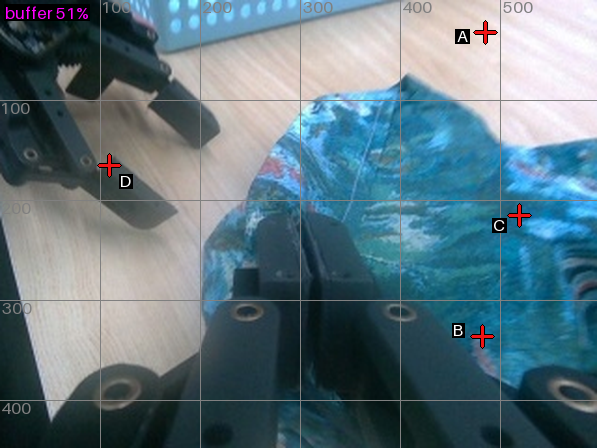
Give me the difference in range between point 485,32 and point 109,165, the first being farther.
Roughly 22.0 centimetres.

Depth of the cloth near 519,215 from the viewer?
Roughly 19.5 centimetres.

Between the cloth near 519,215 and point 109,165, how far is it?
Roughly 18.7 centimetres.

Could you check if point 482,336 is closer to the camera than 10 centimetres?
No.

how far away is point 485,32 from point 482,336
Roughly 32.9 centimetres.

